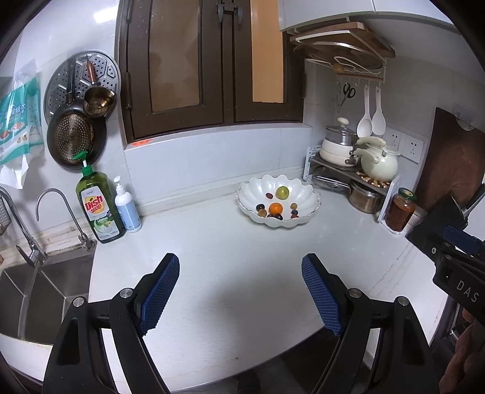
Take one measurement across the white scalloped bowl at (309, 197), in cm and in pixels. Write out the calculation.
Real size ≈ 27.4 cm
Opposite edges: (237, 200), (320, 202)
Size in pixels = √((320 − 237)² + (202 − 200)²) = 83 px
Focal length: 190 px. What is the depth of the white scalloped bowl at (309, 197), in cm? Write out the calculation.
Depth = focal length × real size ÷ size in pixels = 190 × 27.4 ÷ 83 = 62.7 cm
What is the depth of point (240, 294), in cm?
37.2
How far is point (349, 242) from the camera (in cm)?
48.7
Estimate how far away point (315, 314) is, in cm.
31.7
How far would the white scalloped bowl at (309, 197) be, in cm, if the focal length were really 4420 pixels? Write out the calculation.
Depth = focal length × real size ÷ size in pixels = 4420 × 27.4 ÷ 83 = 1459.1 cm
